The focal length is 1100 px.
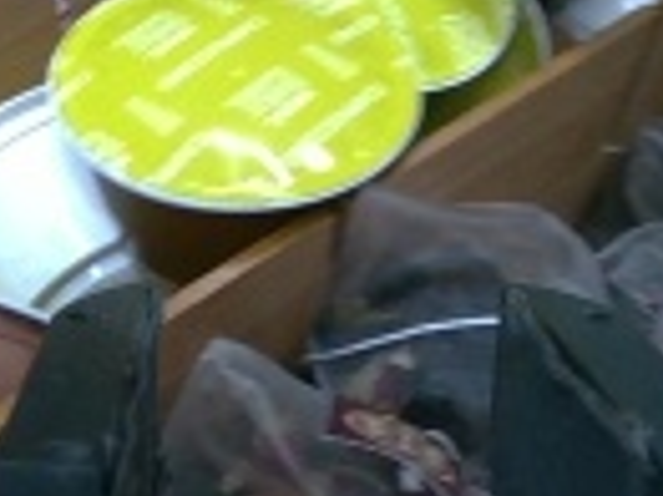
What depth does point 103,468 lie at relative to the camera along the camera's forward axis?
70 millimetres

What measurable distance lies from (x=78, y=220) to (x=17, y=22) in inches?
1.38

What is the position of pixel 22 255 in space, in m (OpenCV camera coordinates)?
(-0.050, 0.001, 0.174)

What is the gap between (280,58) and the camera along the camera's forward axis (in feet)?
0.52

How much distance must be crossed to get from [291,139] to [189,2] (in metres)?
0.03

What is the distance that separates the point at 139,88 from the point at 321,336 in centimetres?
4.5

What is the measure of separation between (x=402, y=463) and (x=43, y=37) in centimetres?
10.2

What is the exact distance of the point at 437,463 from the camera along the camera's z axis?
4.98 inches

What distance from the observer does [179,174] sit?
14.3 centimetres

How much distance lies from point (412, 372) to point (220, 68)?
0.05 metres

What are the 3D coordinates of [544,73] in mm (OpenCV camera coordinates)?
(32, -26, 172)

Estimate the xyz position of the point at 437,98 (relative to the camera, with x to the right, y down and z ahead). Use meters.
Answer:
(0.017, -0.025, 0.188)

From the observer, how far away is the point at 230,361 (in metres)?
0.12

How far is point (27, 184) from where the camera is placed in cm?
17.5

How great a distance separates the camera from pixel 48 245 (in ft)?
0.57

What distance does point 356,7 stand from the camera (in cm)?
17.4

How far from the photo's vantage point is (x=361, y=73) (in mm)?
160
